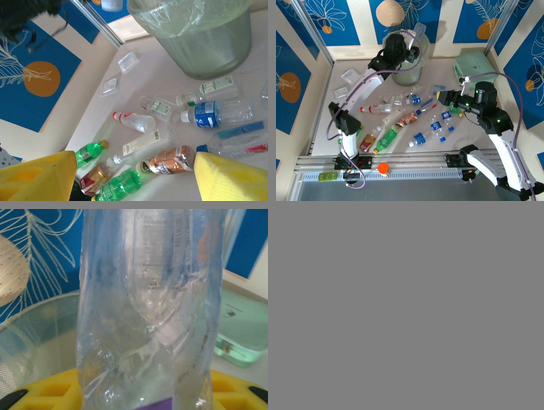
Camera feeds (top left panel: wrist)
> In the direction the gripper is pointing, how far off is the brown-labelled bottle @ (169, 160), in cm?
20.9 cm
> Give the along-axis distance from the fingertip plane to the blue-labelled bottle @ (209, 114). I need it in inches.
10.0 in
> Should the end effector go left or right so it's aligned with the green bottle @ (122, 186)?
left
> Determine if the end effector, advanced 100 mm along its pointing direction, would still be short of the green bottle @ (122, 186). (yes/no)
yes
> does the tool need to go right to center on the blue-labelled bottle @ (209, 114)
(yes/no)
yes
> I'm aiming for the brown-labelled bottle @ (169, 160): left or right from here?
right
